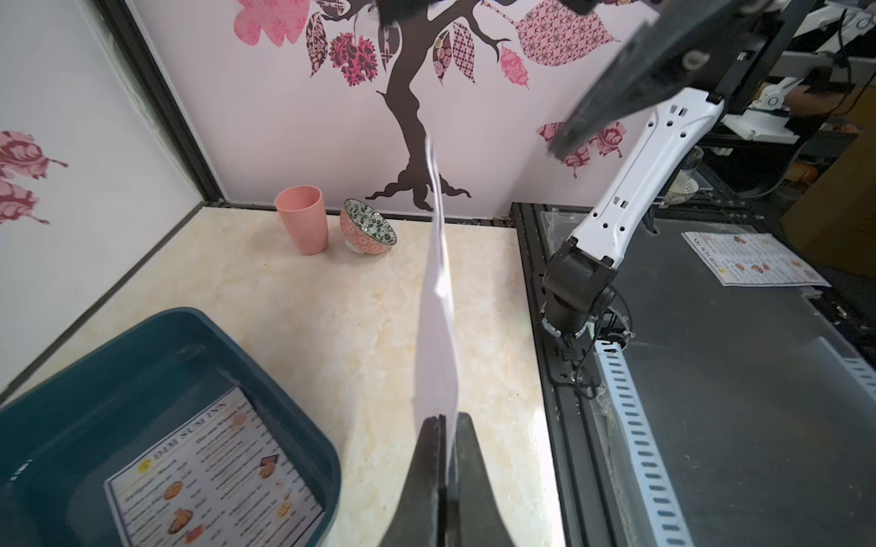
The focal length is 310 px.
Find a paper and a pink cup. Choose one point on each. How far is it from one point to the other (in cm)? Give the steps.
Paper: at (214, 487), depth ≈ 33.5 cm
Pink cup: at (299, 202), depth ≈ 57.8 cm
Gap across the image ≈ 33.9 cm
Depth gap = 57.8 - 33.5 = 24.3 cm
Total distance = sqrt(gap across the image^2 + depth gap^2) = sqrt(33.9^2 + 24.3^2) = 41.7 cm
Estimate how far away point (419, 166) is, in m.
0.70
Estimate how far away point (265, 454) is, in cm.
35.9
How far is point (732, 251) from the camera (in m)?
0.66
